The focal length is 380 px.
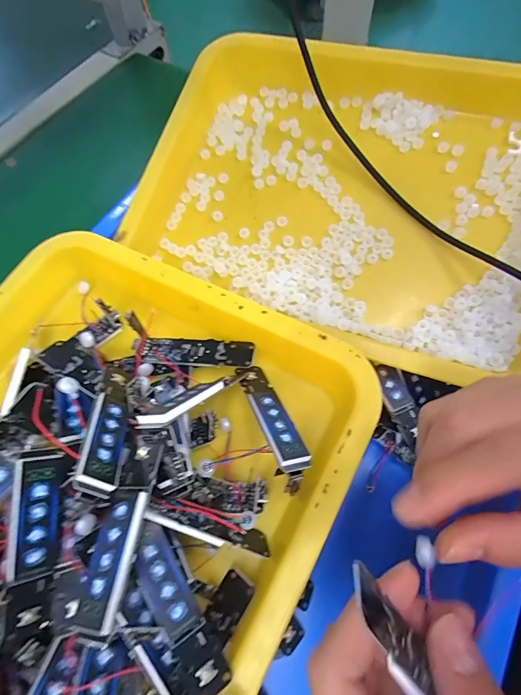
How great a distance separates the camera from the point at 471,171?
315 mm

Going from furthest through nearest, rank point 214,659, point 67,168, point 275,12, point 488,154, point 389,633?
1. point 275,12
2. point 67,168
3. point 488,154
4. point 214,659
5. point 389,633

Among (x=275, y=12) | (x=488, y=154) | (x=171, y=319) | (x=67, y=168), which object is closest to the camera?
(x=171, y=319)

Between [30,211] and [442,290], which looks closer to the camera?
[442,290]

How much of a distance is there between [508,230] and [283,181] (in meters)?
0.184

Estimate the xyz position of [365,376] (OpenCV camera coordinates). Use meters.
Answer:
(0.058, 0.016, 0.210)

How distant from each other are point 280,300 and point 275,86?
213 millimetres

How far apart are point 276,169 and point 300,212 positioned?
4.8 centimetres

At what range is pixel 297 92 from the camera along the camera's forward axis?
1.162 feet

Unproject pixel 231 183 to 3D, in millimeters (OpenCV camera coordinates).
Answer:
(-26, -145, 339)

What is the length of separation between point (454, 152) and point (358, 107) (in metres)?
0.092

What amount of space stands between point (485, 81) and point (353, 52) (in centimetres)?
10.9

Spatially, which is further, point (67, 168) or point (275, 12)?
point (275, 12)

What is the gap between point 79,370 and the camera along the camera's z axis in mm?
226

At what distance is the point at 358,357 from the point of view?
0.217 metres

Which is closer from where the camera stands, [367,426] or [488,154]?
[367,426]

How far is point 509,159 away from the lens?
0.308m

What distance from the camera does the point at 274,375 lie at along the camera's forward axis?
0.822 feet

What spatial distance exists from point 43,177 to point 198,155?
0.927 ft

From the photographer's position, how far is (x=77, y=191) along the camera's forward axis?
535mm

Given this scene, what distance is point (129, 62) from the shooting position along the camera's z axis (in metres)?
0.547

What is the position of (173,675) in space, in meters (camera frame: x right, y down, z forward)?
(-0.036, 0.136, 0.159)

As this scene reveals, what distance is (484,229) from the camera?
0.985ft
